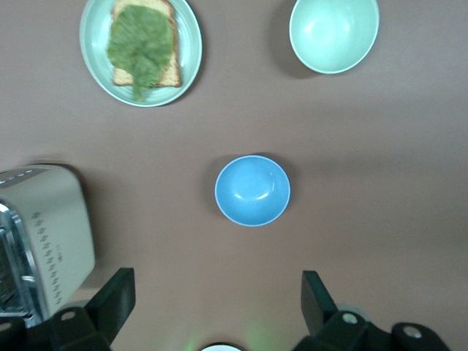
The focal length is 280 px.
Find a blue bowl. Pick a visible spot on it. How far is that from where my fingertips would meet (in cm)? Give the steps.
Where the fingertips would meet: at (218, 285), depth ≈ 16.4 cm
Blue bowl: at (252, 188), depth ≈ 55.7 cm
Forward = object depth - fingertip depth = 55.7 - 16.4 = 39.3 cm
Right of the fingertips ≈ 4.2 cm
Down from the fingertips ≈ -4.3 cm
Total distance = √(forward² + right² + down²) = √(39.3² + 4.2² + (-4.3)²) = 39.8 cm
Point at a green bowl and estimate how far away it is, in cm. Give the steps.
Location: (332, 32)
Edge pixels: (289, 36), (376, 36)
Apparent size = 376 - 289 = 87 px
Physical size ≈ 13.4 cm
Depth = focal length × physical size / apparent size = 280 × 13.4 / 87 = 43.1 cm
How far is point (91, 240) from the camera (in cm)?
57.9
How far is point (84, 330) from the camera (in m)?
0.094
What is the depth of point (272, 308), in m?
0.650
